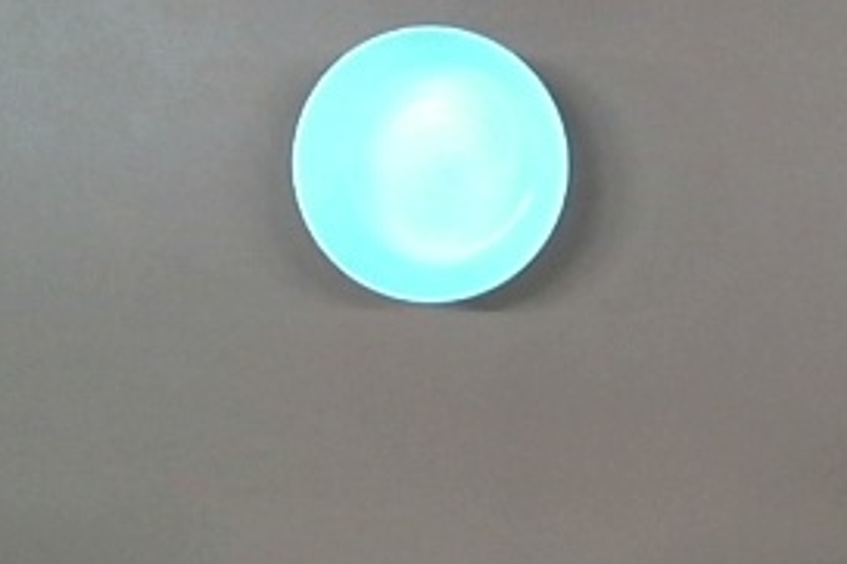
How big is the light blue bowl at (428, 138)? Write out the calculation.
Physical span ≈ 12.2 cm
Opposite edges: (431, 26), (431, 300)
Apparent span = 300 - 26 = 274 px
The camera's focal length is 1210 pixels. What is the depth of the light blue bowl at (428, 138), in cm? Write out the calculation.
Distance = focal length × physical span / apparent span = 1210 × 12.2 / 274 = 53.9 cm
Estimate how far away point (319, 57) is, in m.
0.562
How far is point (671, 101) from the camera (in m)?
0.559
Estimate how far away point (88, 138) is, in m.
0.568
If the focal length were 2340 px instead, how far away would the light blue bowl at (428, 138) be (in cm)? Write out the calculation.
Distance = focal length × physical span / apparent span = 2340 × 12.2 / 274 = 104.2 cm
